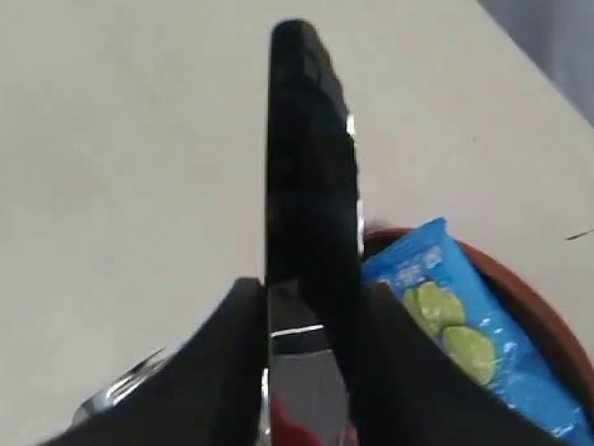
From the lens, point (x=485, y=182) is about 44.3cm away.
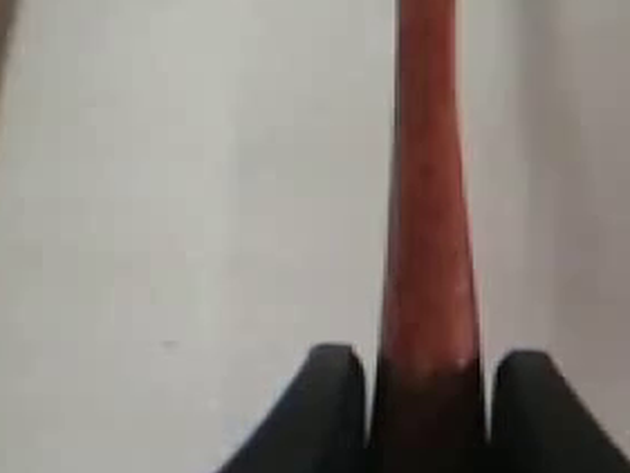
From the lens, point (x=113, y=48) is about 17.7cm away.
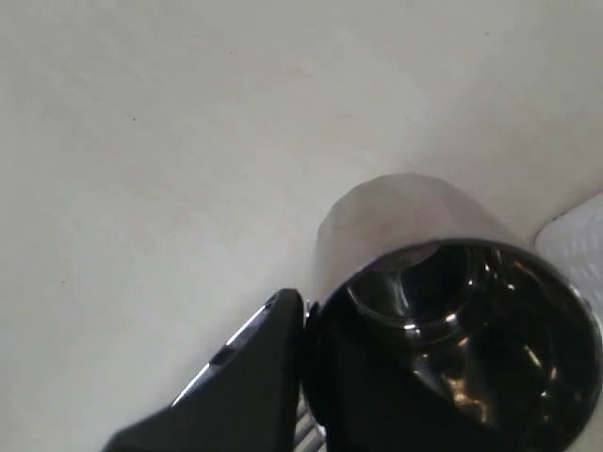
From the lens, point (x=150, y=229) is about 21.6cm away.
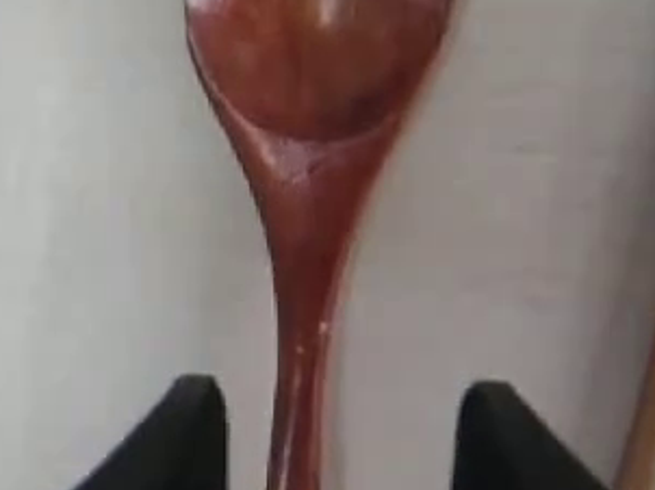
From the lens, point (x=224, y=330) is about 17.4cm away.
